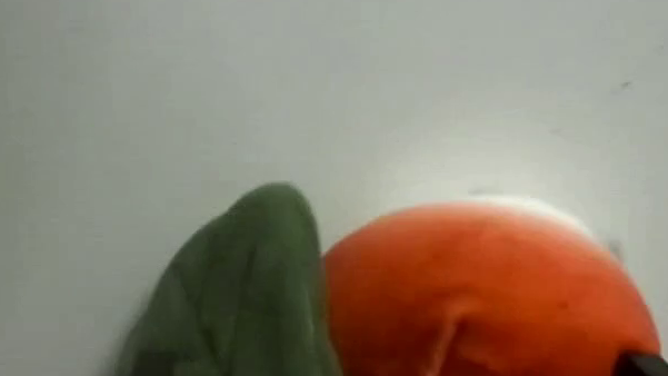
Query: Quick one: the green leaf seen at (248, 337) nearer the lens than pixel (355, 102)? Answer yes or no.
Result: yes
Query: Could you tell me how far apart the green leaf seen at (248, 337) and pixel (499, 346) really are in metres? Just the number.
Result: 0.048
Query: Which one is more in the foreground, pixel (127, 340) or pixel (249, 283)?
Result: pixel (249, 283)
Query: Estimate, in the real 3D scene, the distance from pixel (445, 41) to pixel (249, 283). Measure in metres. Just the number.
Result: 0.074
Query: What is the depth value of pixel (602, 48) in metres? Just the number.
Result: 0.196
